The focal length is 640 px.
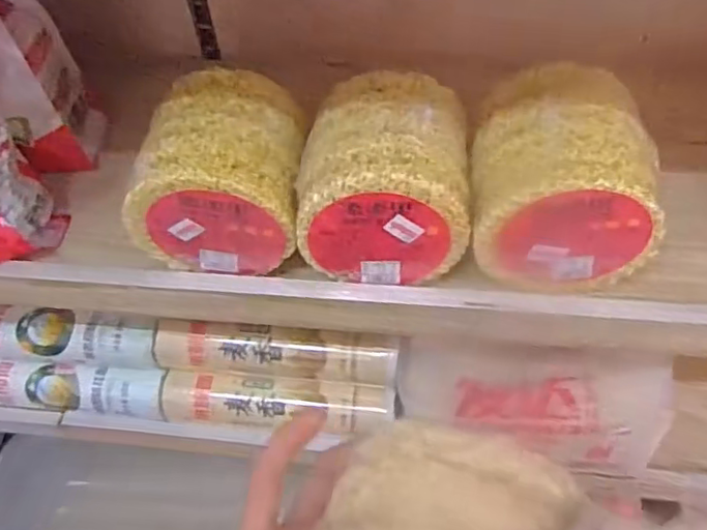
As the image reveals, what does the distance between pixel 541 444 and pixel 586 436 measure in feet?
0.133

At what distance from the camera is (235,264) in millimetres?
461

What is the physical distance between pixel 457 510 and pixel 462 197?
214mm

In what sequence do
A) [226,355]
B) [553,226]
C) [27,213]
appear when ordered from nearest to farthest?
[553,226] < [27,213] < [226,355]

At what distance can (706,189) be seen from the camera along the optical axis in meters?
0.620

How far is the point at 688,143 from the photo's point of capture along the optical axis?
713 mm

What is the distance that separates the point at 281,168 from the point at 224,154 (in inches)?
1.71

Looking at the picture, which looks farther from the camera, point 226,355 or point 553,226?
point 226,355

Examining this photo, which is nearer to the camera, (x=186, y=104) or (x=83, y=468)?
(x=186, y=104)

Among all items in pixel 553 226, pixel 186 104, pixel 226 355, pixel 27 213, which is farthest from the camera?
pixel 226 355

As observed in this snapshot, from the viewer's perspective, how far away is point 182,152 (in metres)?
0.405

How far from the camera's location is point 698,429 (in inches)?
28.97

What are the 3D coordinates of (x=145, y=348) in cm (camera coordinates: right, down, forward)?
(-21.5, 8.6, 65.8)

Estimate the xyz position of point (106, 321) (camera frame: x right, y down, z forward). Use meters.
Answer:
(-0.254, 0.058, 0.654)

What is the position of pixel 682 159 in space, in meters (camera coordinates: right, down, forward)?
(0.375, -0.120, 0.725)

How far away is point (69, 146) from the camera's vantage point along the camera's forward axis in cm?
54.7

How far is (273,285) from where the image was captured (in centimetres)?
51.1

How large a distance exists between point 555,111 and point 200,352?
0.405 meters

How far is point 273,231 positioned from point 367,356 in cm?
22.8

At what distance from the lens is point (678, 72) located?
66.6cm

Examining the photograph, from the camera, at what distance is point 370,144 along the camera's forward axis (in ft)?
1.301

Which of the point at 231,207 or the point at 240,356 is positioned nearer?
the point at 231,207

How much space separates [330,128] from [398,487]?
24.8cm
